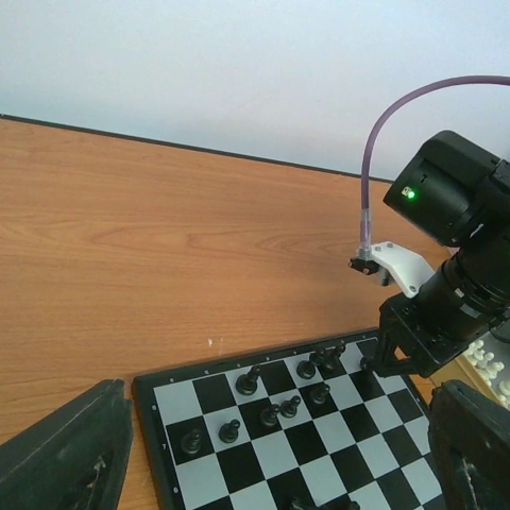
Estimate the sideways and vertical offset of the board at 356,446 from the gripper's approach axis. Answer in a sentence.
The in-plane displacement from the gripper axis to the board at 356,446 amounts to 6.8 cm right and 23.8 cm down.
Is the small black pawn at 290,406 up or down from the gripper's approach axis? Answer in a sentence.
In the gripper frame, pointing straight at the small black pawn at 290,406 requires the gripper to move down.
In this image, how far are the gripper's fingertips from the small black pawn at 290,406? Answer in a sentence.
The small black pawn at 290,406 lies roughly 28.6 cm from the fingertips.
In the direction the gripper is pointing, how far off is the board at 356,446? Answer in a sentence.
Projected onto the approach axis, the distance from the fingertips to the board at 356,446 comes to 19.3 cm.
